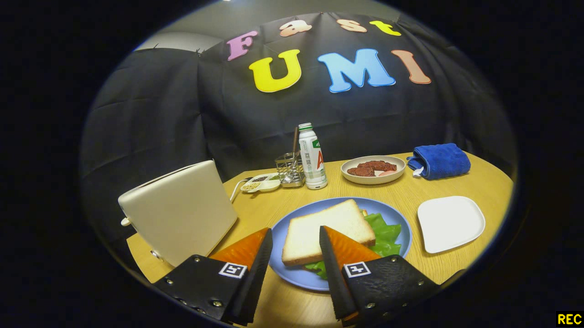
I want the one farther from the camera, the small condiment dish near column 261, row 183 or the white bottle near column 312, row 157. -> The small condiment dish.
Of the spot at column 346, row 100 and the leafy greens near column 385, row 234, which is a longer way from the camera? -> The spot at column 346, row 100.
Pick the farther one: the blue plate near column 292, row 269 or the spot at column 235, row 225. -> The spot at column 235, row 225.
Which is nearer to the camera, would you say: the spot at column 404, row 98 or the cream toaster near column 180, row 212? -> The cream toaster near column 180, row 212.
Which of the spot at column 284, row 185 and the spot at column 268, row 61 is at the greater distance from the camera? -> The spot at column 268, row 61.
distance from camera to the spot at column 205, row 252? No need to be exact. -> 20 cm.
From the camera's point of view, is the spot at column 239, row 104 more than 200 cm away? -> No.
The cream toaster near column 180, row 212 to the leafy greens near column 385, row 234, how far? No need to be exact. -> 30 cm.
